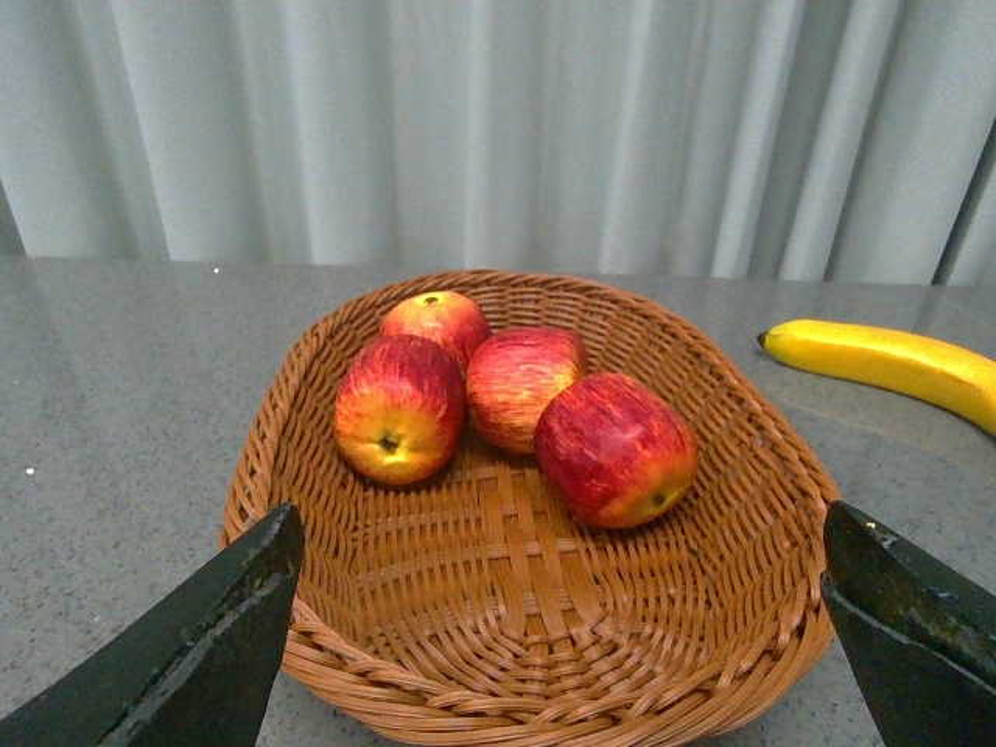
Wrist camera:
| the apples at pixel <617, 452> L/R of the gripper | right |
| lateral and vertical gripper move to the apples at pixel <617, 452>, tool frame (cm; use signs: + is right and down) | 4.2, 8.8 |
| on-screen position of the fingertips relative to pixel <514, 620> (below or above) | above |
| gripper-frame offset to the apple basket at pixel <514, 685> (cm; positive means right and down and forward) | -0.3, 13.7, 6.1 |
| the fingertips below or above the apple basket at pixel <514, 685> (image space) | above |
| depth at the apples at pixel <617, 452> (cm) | 26.3 |
